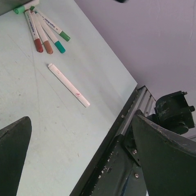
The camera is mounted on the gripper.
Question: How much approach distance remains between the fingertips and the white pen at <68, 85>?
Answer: Approximately 18.0 cm.

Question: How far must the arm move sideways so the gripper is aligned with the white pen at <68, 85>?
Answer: About 2.9 cm to the left.

